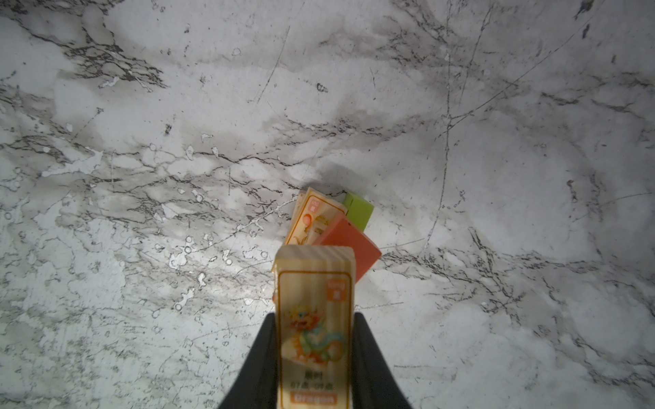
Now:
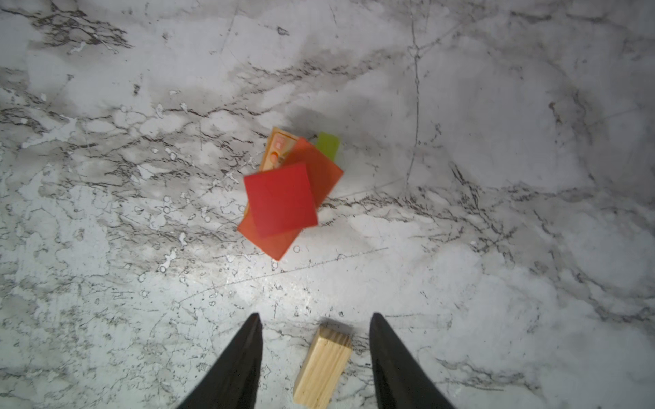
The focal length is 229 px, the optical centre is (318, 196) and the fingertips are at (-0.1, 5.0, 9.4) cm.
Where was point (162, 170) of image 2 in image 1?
[186, 211]
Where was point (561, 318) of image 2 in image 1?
[557, 378]
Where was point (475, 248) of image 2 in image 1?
[485, 309]
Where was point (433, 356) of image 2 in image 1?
[434, 405]
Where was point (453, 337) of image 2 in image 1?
[456, 389]
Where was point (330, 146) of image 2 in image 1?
[364, 215]
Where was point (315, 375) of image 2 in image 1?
out of view
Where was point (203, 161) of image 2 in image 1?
[230, 206]
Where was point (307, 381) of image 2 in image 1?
out of view
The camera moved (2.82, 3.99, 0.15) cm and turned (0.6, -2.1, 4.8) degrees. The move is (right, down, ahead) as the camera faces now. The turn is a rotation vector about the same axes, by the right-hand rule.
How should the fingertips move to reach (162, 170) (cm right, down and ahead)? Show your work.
In image 1: (186, 211)
Lens distortion: small
With the camera's turn undone = (186, 211) rotated by (-0.6, 2.1, -4.8) degrees = (199, 224)
Parallax in y = 224 − 170 = 54 px
Pixels from centre = 224 − 196 = 28 px
Depth = (focal length × move down − pixels from centre × move ahead) / parallax = (229 × 3.99 − 28 × 0.15) / 54 = (913.71 − 4.2) / 54 = 909.51 / 54 = 16.8 cm
Right of the camera = (x − centre x) × depth / focal length = (162 − 318) × 16.8 / 229 = -11.4 cm
Down from the camera = (y − centre y) × depth / focal length = (170 − 196) × 16.8 / 229 = -1.9 cm
From the fingertips = (right, down, depth) − fingertips = (-11.4, -1.9, 16.8) − (-0.1, 5.0, 9.4) = (-11.3, -6.9, 7.4) cm
Would closing now pinch that exact spot? no
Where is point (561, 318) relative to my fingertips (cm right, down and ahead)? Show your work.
In image 1: (557, 378)
Lens distortion: small, but non-square pixels can throw off triangulation
Depth by eye ≈ 19.8 cm
Right of the camera ≈ 21.1 cm
Down from the camera ≈ 9.9 cm
From the fingertips = (right, down, depth) − fingertips = (21.1, 9.9, 19.8) − (-0.1, 5.0, 9.4) = (21.2, 4.9, 10.4) cm
Would closing now pinch that exact spot? no
